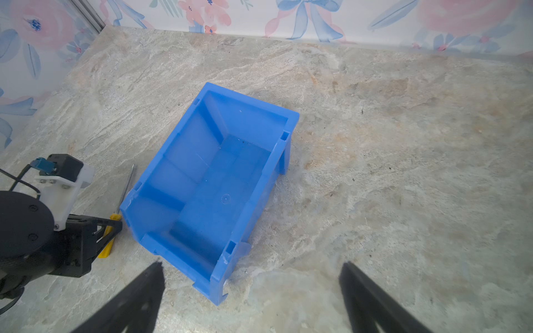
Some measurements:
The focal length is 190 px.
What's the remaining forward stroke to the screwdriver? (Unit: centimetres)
21.1 cm.
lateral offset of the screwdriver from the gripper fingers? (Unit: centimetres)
25.3 cm left.
